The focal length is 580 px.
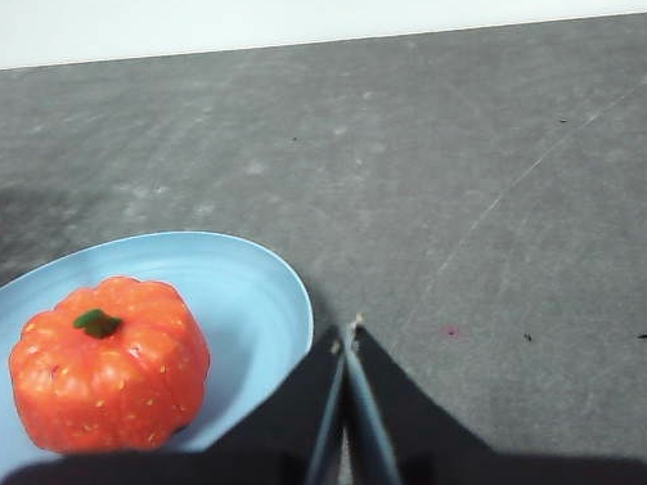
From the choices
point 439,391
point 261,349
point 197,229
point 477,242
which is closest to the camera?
point 439,391

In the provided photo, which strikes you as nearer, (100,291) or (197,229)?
(100,291)

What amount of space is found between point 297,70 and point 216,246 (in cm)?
37.2

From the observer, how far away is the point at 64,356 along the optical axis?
235 millimetres

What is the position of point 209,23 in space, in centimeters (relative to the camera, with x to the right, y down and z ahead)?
(-15.0, -28.8, 76.5)

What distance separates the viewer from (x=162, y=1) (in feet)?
2.488

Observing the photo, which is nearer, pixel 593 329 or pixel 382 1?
pixel 593 329

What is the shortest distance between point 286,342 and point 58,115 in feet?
1.578

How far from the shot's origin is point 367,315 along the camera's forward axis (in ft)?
1.032

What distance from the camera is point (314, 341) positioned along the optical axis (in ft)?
0.991

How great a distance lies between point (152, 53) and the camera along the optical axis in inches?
31.59

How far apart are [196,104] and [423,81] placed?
0.785 feet

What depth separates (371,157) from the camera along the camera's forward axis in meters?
0.462

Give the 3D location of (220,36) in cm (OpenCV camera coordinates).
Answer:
(-13.7, -27.4, 77.3)

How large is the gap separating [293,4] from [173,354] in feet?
1.977

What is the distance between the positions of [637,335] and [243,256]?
8.35 inches

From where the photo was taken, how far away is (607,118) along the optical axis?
0.455 meters

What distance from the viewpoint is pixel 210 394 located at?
0.284 m

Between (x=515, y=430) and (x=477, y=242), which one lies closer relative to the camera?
(x=515, y=430)

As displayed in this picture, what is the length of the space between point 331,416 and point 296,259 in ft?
0.885

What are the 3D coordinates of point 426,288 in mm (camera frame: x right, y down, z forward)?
(58, 26, 324)

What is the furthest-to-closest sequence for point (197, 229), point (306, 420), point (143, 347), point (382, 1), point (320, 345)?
point (382, 1) > point (197, 229) > point (143, 347) > point (320, 345) > point (306, 420)

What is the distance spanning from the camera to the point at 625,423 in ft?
0.783
